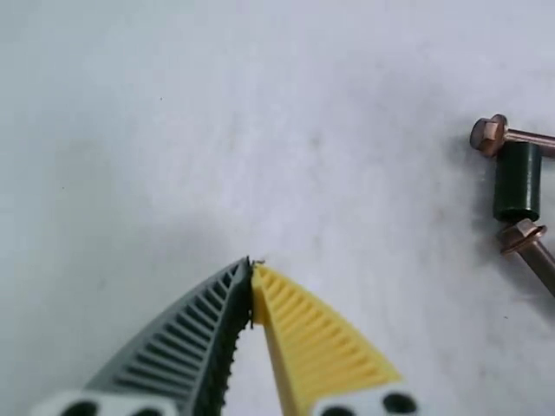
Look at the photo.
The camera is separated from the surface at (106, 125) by 21 cm.
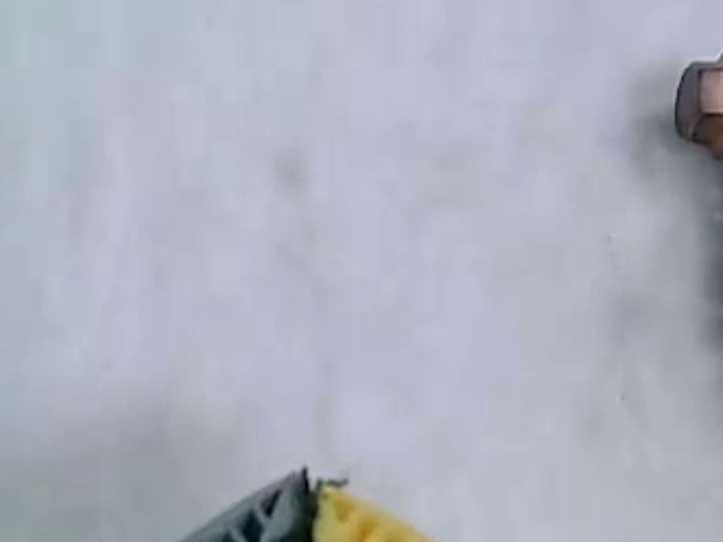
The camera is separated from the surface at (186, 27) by 21 cm.
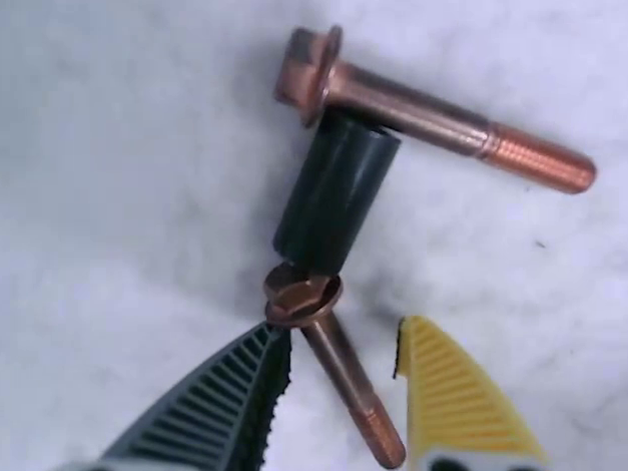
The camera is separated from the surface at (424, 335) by 11 cm.
